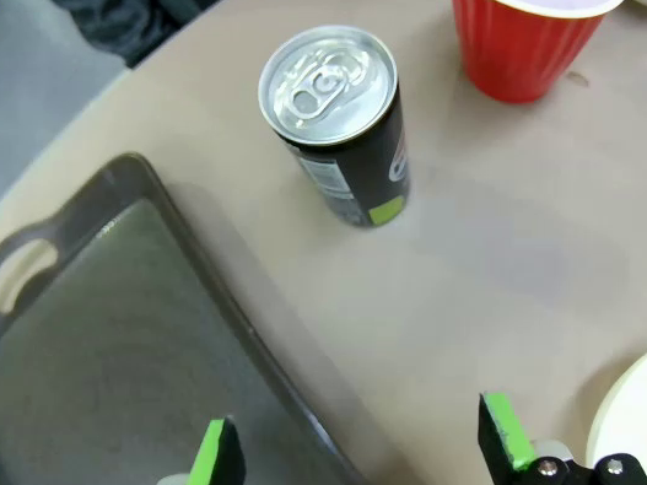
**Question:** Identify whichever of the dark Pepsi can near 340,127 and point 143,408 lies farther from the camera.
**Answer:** point 143,408

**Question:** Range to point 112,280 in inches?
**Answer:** 9.9

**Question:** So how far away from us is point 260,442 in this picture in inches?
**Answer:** 8.7

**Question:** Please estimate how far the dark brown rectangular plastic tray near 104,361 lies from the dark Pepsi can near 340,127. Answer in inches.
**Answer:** 7.9

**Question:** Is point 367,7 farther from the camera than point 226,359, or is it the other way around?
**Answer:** point 367,7

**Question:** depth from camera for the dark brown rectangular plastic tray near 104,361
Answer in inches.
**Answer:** 9.5

